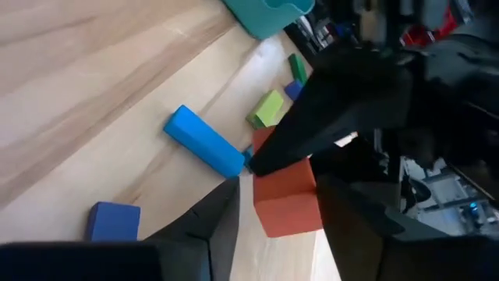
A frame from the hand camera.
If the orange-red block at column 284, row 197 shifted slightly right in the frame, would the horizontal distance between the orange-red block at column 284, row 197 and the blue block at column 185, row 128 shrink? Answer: no
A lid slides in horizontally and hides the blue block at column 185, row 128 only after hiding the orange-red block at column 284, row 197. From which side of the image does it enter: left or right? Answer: right
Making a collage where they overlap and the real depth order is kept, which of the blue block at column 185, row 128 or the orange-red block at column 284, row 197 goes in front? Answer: the orange-red block
